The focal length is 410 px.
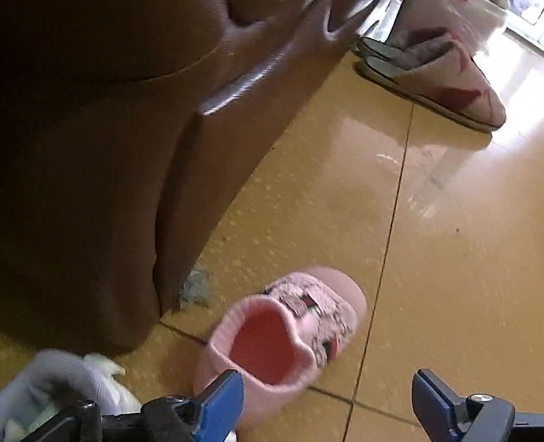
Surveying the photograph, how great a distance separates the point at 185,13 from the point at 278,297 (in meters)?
0.15

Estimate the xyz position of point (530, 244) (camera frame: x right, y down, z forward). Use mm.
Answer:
(298, 20, 412)

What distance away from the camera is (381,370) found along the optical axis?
261 mm

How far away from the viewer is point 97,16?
93mm

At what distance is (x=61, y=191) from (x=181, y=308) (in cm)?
13.7

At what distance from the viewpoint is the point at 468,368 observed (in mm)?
277

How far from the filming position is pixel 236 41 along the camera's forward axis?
0.16 meters

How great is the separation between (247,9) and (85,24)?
0.08 meters

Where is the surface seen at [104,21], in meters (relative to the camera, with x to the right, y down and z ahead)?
(-0.046, -0.054, 0.095)

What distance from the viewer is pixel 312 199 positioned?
1.183 feet

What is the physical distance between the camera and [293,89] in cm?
33.9

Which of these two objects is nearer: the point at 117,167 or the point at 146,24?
the point at 146,24

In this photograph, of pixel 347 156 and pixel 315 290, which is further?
pixel 347 156

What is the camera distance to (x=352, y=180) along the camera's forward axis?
15.50 inches

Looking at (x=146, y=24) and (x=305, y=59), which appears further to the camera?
(x=305, y=59)

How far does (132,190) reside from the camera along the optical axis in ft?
0.47

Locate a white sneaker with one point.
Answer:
[52,408]

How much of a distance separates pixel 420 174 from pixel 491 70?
657 millimetres
